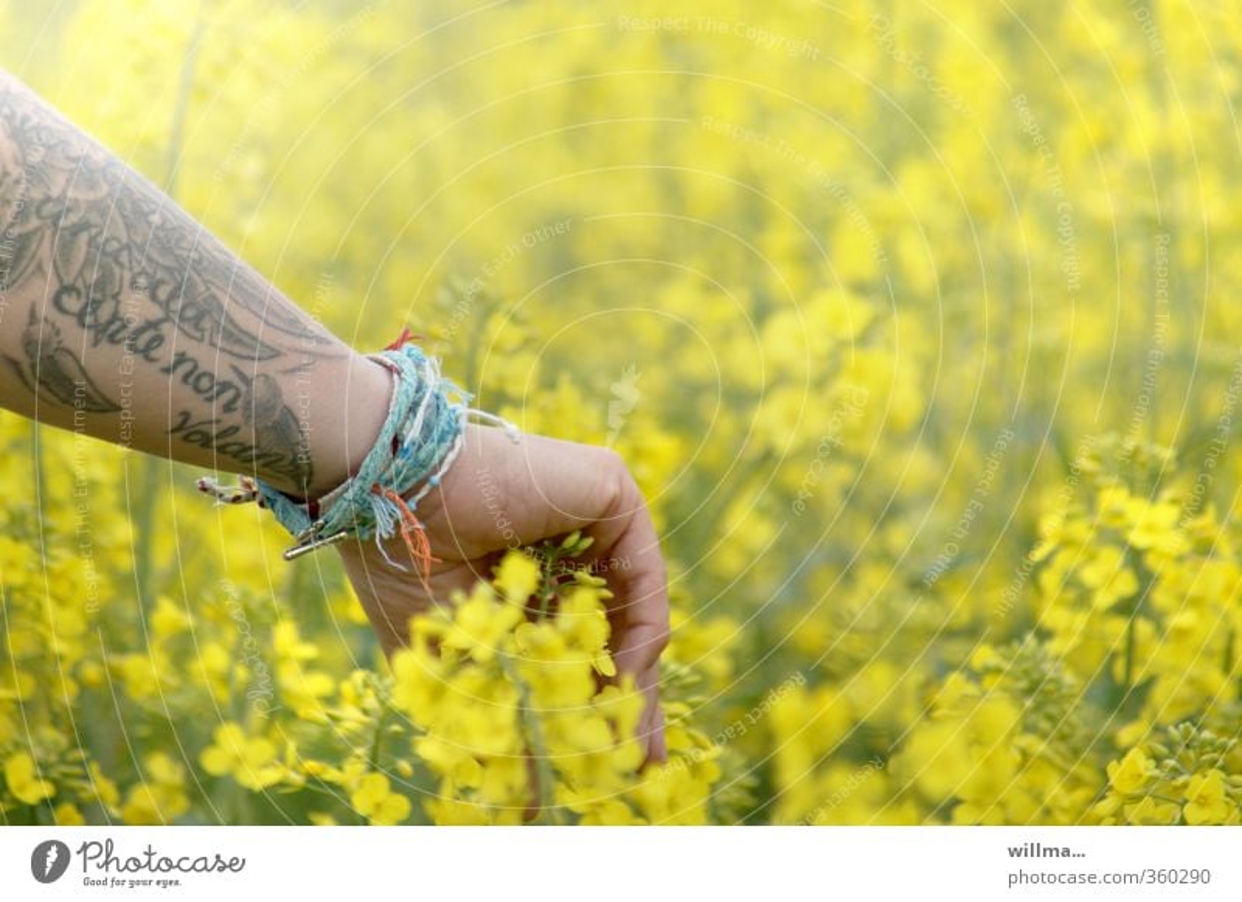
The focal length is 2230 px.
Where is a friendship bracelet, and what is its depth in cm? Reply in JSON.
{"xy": [382, 468], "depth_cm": 78.6}
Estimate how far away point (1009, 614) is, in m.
0.945
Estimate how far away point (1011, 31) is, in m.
1.090
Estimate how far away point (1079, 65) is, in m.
1.078
